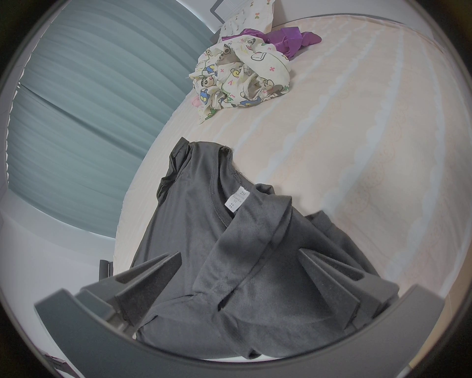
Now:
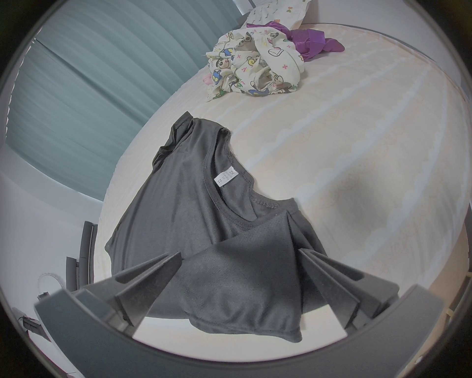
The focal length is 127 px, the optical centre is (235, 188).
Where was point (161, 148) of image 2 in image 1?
[162, 179]
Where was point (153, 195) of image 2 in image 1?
[162, 230]
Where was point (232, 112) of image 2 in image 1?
[228, 128]
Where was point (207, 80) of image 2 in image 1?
[195, 103]
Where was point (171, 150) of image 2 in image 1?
[174, 179]
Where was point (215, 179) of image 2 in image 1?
[226, 204]
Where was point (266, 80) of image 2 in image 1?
[255, 88]
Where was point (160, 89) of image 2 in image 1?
[152, 121]
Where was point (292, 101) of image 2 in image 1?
[288, 103]
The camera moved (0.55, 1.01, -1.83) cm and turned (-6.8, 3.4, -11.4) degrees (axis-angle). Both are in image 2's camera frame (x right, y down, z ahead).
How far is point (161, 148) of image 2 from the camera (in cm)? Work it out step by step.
Same point in image 1: (162, 179)
Lens distortion: too large to triangulate
Depth ≈ 27.6 cm
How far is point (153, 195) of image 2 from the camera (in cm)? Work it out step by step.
Same point in image 1: (162, 230)
Lens distortion: too large to triangulate
Depth ≈ 26.5 cm
